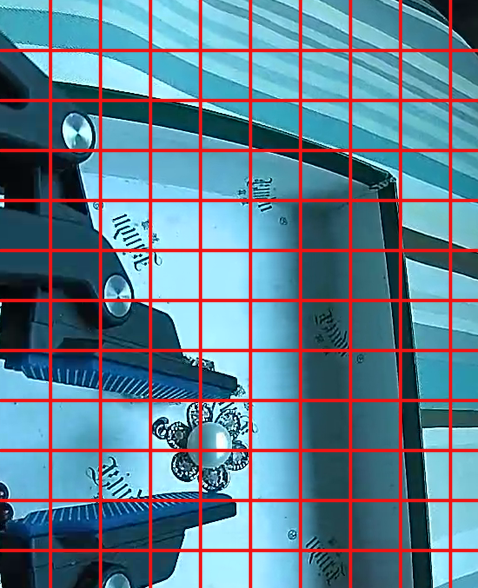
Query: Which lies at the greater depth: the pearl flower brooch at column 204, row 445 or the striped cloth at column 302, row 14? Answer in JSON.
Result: {"result": "striped cloth"}
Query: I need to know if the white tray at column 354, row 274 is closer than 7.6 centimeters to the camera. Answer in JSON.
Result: {"result": false}
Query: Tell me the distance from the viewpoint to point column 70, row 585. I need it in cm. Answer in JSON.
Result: {"result_cm": 7.0}
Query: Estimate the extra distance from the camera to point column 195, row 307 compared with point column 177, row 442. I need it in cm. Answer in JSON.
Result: {"result_cm": 4.2}
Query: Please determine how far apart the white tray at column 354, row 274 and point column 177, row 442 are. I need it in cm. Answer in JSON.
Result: {"result_cm": 8.6}
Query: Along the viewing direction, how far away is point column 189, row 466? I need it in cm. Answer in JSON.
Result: {"result_cm": 12.1}
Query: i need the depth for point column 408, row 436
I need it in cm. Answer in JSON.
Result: {"result_cm": 15.1}
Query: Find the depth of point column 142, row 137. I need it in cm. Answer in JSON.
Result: {"result_cm": 14.8}
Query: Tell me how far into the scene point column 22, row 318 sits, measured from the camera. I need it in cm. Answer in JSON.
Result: {"result_cm": 7.6}
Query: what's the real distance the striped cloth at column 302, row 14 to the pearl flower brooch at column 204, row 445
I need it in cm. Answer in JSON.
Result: {"result_cm": 23.6}
